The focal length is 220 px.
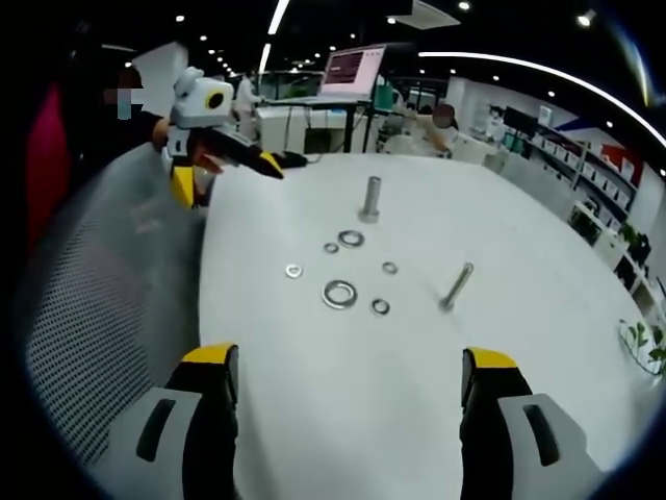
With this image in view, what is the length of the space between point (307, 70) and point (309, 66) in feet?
0.363

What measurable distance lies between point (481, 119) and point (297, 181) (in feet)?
15.060

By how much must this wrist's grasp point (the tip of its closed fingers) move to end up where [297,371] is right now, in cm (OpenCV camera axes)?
(-3.9, 2.9, 2.7)

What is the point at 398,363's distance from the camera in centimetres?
16.5

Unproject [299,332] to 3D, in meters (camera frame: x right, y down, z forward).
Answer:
(-0.037, 0.068, 0.180)

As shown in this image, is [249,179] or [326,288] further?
[249,179]

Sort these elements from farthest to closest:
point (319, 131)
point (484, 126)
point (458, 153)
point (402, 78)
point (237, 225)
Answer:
point (402, 78), point (484, 126), point (458, 153), point (319, 131), point (237, 225)

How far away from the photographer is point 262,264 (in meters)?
0.239

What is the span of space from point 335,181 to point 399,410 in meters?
0.416

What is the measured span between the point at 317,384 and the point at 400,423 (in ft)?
0.230

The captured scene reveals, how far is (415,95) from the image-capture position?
363.6cm

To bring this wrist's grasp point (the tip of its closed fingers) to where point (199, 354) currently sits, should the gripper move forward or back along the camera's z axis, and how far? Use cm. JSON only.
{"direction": "back", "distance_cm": 4.4}

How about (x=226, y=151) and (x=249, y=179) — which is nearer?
(x=226, y=151)

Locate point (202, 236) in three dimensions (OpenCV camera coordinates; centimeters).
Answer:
(-20.4, -2.6, 27.7)

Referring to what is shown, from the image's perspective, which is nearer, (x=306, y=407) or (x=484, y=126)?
(x=306, y=407)

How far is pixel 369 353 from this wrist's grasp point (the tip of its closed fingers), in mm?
53

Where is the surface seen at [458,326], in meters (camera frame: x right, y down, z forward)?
(0.120, 0.074, 0.195)

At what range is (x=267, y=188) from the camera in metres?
0.396

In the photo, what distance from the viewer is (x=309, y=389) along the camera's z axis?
0.142 m

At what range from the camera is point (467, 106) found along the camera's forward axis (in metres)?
3.198

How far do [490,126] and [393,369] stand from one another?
464.2 cm

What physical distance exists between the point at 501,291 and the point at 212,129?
44.6 centimetres

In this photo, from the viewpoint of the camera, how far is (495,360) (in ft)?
0.247

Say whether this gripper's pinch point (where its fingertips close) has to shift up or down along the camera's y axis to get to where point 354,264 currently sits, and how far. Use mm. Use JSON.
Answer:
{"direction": "up", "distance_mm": 51}

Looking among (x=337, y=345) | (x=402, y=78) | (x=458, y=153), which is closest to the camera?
(x=337, y=345)

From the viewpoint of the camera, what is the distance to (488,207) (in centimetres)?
46.4

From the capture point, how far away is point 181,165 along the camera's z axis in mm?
163
